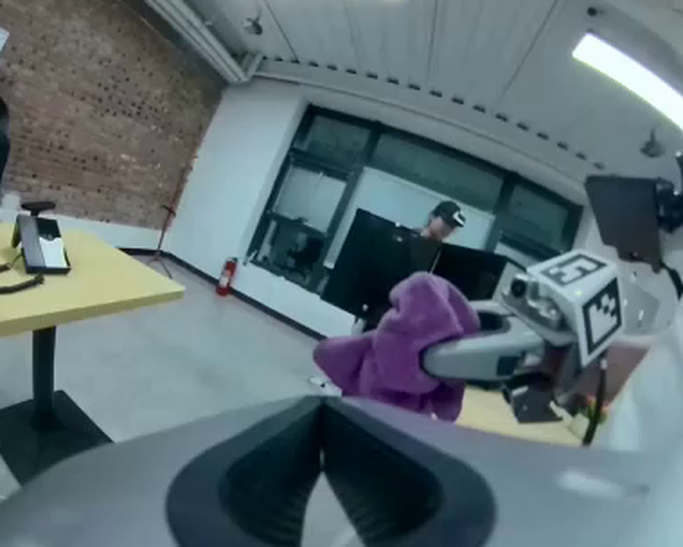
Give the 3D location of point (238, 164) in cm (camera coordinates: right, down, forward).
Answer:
(-112.7, -121.3, 275.9)

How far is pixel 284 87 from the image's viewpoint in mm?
2667

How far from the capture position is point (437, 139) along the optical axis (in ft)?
8.66

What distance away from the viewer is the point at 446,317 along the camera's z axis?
19.7 cm

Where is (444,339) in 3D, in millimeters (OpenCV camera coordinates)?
(79, 50, 200)

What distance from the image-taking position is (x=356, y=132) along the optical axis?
2.83 meters

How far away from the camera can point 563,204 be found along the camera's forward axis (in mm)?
2496

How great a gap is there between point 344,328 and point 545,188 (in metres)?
2.61

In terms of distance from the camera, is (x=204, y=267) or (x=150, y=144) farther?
(x=204, y=267)

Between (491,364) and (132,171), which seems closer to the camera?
(491,364)

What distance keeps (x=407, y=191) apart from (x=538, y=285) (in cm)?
273.3

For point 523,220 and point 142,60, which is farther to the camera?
point 523,220

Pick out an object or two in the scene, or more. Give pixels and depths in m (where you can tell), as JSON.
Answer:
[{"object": "cloth", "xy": [394, 340], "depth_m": 0.200}, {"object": "distant phone", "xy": [38, 243]}]

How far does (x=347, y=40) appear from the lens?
1.93 m

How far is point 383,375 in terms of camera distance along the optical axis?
0.20 meters

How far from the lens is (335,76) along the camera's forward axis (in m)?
2.44

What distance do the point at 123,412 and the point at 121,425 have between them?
0.250 feet

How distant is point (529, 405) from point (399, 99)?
281.4 cm
